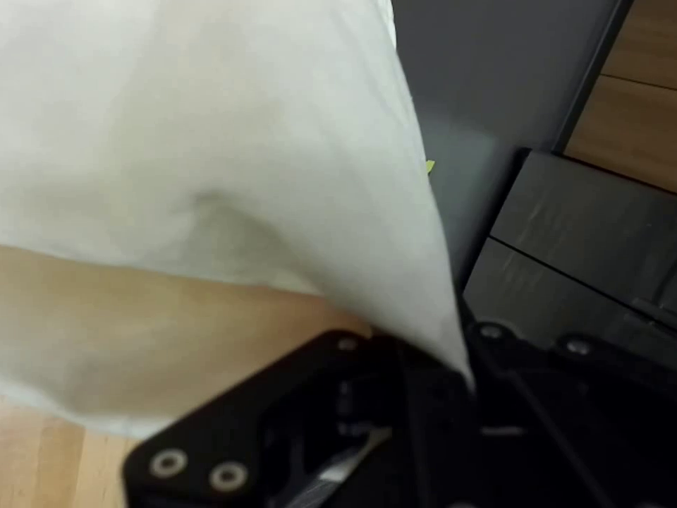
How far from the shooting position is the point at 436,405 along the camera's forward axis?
92 millimetres

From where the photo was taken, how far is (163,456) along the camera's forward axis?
0.275ft

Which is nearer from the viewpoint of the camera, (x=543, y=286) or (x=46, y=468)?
(x=46, y=468)

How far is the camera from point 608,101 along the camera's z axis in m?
1.98

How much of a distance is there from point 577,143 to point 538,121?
19.0 cm

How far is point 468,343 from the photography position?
12.3cm

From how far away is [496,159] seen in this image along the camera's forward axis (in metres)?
1.96

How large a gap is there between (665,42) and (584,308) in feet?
3.26

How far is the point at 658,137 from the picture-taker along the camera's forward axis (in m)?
1.84

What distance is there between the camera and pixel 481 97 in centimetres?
175.1

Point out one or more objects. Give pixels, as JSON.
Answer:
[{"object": "bag", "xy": [180, 128]}]

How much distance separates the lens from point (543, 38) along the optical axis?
1.82 metres

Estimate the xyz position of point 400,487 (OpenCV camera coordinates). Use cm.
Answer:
(1.0, 3.7, 8.1)

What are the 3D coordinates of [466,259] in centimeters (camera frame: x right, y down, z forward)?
(52.6, 2.5, 212.9)

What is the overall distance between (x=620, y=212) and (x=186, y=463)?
1.99 meters

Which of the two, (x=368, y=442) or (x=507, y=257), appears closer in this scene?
(x=368, y=442)

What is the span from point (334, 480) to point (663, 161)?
209.3 centimetres
